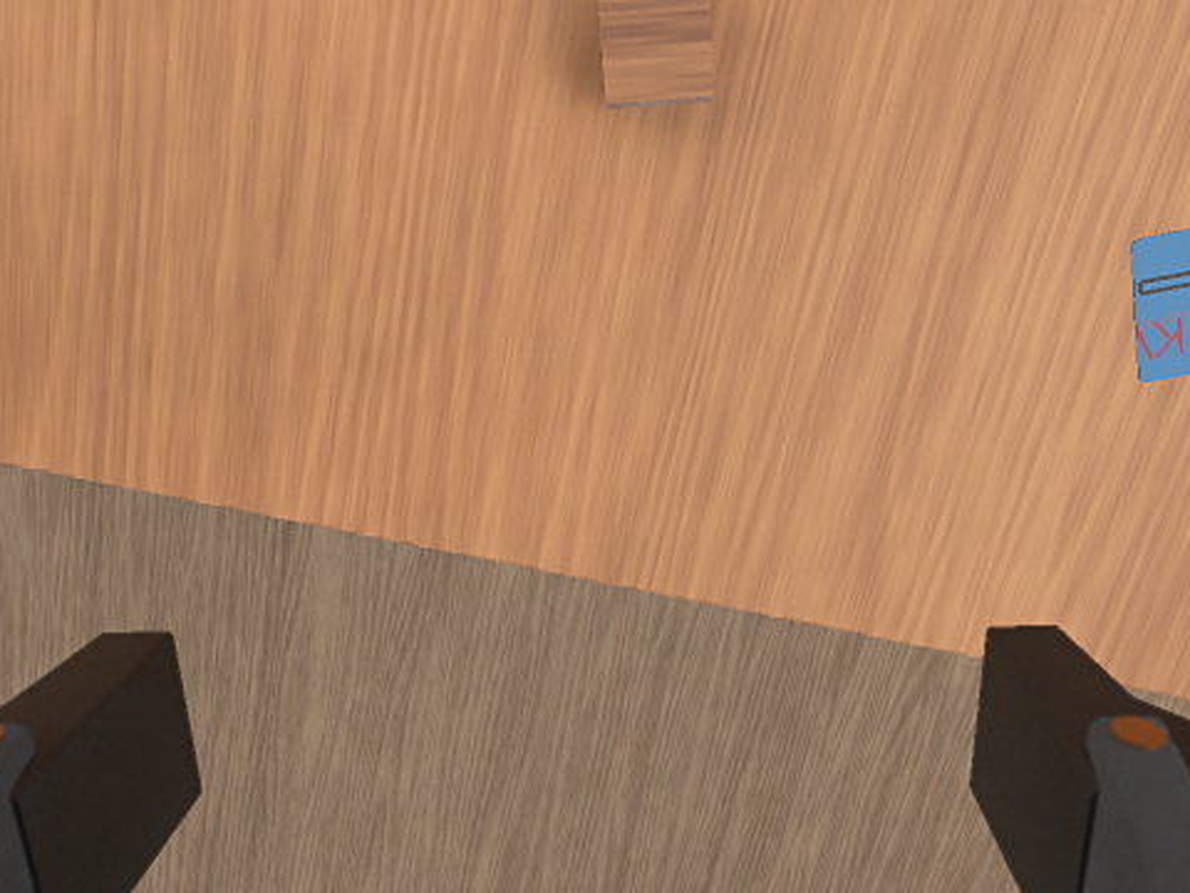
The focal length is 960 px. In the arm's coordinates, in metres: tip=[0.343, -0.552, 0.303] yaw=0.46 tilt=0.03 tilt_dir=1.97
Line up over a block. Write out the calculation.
Block: pixel (655, 53)
Going straight down, the gripper lands at: (633, 342)
Gap right in the picture ~ 0.010 m
Gap up in the picture ~ 0.097 m
Picture right, in the arm's axes = (cos(yaw), sin(yaw)) = (cos(0.46), sin(0.46)) = (0.896, 0.444)
Picture up, in the arm's axes = (-sin(yaw), cos(yaw)) = (-0.444, 0.896)
Move = gap right * picture right + gap up * picture up = 0.010 * (0.896, 0.444) + 0.097 * (-0.444, 0.896) = (-0.034, 0.091) m
Goal = tip + move = (0.343, -0.552) + (-0.034, 0.091) = (0.309, -0.461) m
Distance to move = sqrt((-0.034)**2 + 0.091**2) = 0.097 m
Already lined up (within 0.02 m)? 0.097 >= 0.02, so no
